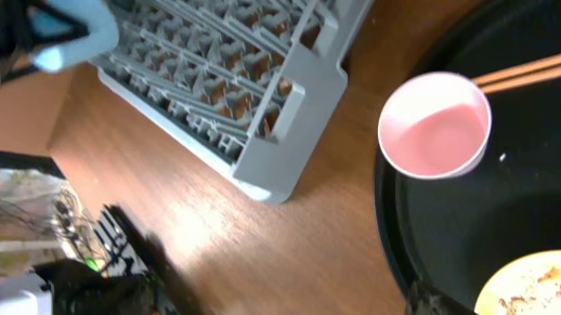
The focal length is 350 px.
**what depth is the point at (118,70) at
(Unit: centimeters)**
65.8 centimeters

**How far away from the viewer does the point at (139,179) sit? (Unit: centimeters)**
60.5 centimeters

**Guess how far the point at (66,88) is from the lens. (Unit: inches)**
32.1 inches

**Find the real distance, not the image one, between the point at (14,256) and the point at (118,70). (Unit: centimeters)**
244.3 centimeters

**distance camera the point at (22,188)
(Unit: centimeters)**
230.2 centimeters

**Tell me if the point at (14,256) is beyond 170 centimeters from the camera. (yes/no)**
yes

